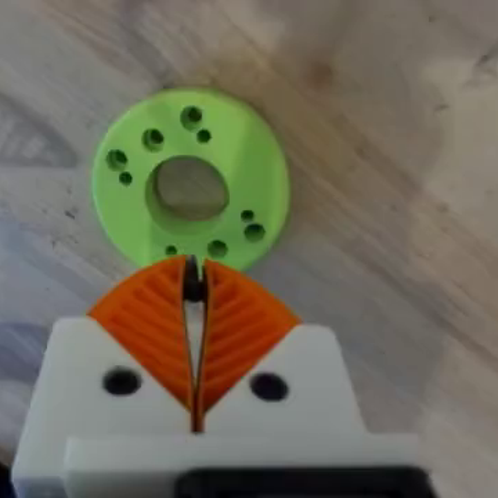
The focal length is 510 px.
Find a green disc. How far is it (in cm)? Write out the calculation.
Pixel: (191, 122)
Edge pixels: (93, 173), (288, 181)
Size in the image = √((288 - 93)² + (181 - 173)²) = 195 px
True size ≈ 8.8 cm
Distance from the camera = focal length · true size / size in the image = 510 · 8.8 / 195 = 23.0 cm
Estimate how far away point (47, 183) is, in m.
0.259
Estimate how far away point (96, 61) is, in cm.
22.8
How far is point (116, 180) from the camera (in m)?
0.232
